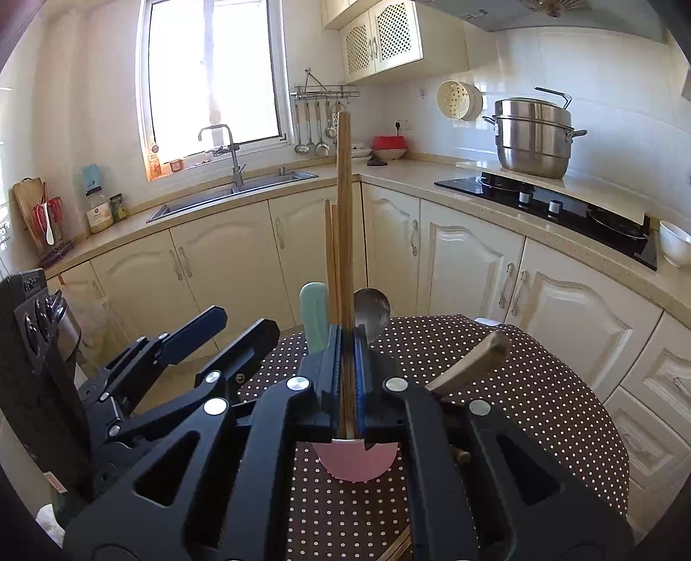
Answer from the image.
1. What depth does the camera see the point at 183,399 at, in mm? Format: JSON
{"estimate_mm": 83}
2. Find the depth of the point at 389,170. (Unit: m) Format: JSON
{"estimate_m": 1.184}
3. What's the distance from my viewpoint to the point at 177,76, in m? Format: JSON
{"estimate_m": 1.045}
